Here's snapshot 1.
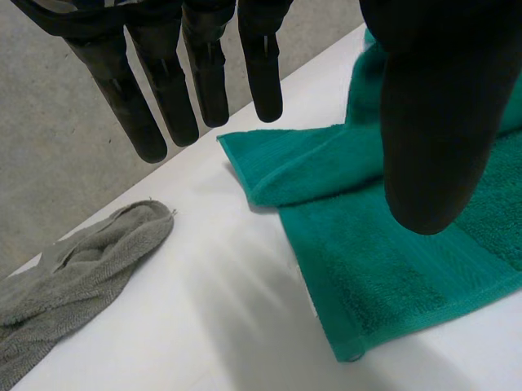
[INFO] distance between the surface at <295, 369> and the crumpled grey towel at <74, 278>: 27.8 cm
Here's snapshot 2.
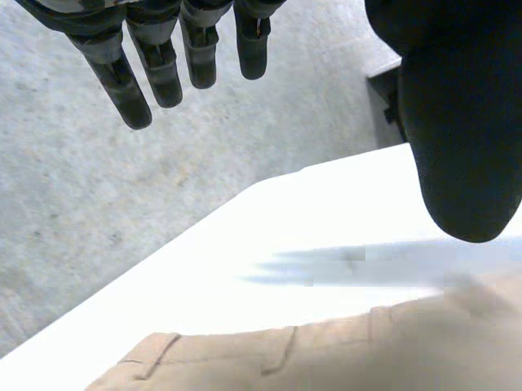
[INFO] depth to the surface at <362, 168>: 61.7 cm
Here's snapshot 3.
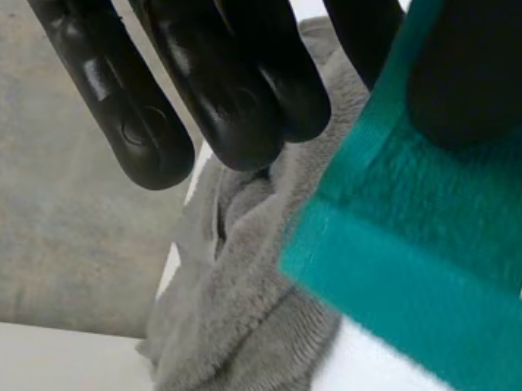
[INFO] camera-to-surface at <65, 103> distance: 57.0 cm
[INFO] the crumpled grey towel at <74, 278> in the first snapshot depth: 34.8 cm
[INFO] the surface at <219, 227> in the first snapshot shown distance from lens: 35.2 cm
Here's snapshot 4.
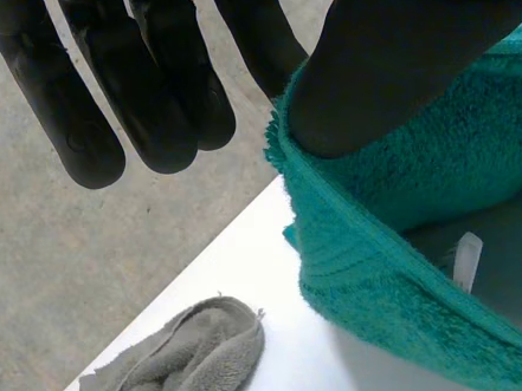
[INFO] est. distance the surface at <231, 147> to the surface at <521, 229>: 46.0 cm
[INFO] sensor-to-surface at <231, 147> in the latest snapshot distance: 68.7 cm
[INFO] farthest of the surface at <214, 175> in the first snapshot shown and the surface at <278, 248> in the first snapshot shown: The surface at <214, 175> in the first snapshot shown
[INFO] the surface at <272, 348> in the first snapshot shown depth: 20.2 cm
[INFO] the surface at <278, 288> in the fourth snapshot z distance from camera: 42.7 cm
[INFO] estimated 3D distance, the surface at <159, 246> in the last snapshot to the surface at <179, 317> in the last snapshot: 24.3 cm
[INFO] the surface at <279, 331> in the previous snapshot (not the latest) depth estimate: 26.7 cm
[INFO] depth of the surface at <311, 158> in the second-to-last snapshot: 26.2 cm
